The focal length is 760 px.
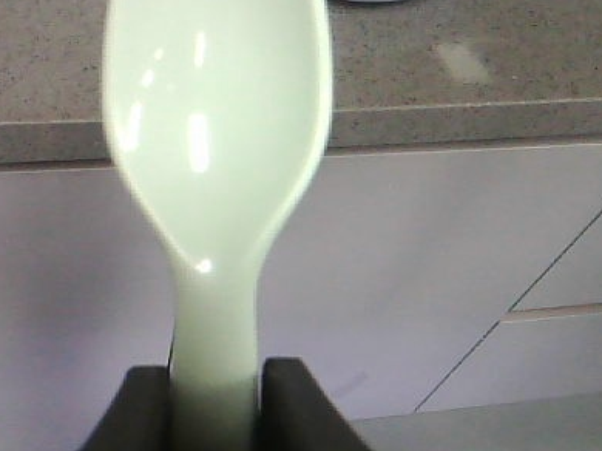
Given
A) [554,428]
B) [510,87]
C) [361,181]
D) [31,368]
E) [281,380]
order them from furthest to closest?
1. [554,428]
2. [31,368]
3. [361,181]
4. [510,87]
5. [281,380]

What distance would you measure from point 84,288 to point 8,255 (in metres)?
0.091

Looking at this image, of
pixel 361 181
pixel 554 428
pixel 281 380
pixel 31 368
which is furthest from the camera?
pixel 554 428

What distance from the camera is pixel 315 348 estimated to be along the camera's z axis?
0.919m

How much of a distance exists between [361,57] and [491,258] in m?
0.315

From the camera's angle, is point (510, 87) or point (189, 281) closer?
point (189, 281)

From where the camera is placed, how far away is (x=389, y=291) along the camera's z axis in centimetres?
82.8

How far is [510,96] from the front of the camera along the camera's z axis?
588 mm

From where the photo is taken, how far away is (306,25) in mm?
133

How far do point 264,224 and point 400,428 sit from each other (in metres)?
1.283

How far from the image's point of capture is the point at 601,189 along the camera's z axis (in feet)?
2.409

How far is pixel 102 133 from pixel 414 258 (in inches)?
14.91

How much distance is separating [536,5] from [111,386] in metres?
0.614

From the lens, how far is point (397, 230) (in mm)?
718

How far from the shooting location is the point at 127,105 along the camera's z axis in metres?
0.137

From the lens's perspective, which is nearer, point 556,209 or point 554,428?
point 556,209

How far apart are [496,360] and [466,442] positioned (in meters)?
0.341

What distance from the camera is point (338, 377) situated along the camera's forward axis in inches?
40.39

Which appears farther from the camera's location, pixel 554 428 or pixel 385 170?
pixel 554 428

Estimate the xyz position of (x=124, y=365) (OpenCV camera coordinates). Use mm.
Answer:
(-202, 161, 853)

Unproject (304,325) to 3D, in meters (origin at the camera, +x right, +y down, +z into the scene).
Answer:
(0.004, 0.112, 0.855)

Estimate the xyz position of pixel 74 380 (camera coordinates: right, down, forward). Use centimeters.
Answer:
(-26.2, 18.1, 85.7)

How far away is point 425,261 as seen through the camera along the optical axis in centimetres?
78.4
